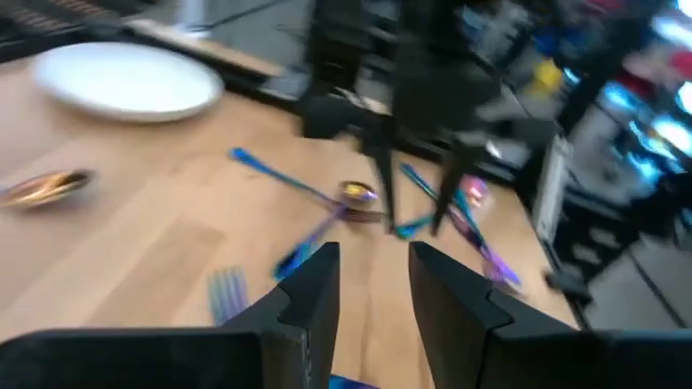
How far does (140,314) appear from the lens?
0.796ft

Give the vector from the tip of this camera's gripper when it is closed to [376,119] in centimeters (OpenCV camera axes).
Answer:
(1.0, -7.6, 14.6)

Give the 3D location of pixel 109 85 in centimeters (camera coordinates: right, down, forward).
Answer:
(-30.6, -14.3, 44.3)

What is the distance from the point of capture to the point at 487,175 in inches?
22.18

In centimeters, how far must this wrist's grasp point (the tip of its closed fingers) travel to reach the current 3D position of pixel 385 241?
27.5

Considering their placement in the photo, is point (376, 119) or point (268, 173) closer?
point (376, 119)

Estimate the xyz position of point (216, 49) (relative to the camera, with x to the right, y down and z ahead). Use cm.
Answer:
(-24.8, -27.9, 65.4)

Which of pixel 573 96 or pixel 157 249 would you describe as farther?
pixel 573 96

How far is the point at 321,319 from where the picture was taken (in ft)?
0.227

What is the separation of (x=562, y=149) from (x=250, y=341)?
578mm

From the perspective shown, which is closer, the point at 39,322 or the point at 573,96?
the point at 39,322

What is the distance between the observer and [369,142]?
255 millimetres

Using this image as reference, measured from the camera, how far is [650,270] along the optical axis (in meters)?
2.171

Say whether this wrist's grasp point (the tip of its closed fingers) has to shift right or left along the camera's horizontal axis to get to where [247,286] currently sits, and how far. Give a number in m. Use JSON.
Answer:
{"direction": "left", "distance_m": 0.093}

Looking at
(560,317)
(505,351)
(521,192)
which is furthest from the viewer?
(521,192)

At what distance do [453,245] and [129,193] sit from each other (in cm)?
34.5

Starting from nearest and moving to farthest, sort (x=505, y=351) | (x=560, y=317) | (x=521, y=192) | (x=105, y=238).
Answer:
(x=505, y=351), (x=105, y=238), (x=560, y=317), (x=521, y=192)

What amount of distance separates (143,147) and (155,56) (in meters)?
0.206

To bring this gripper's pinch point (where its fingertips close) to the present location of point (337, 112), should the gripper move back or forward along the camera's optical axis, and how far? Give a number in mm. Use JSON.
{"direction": "forward", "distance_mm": 143}

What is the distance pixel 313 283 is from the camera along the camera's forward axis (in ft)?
0.247

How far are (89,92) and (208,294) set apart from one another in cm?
32.2

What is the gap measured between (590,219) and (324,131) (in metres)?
0.524

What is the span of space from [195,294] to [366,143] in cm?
17.3

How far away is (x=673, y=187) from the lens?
0.538m

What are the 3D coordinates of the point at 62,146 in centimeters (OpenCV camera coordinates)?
(-28.8, -5.1, 34.7)

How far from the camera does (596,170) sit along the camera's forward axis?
3222 millimetres

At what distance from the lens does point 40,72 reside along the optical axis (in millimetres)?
389
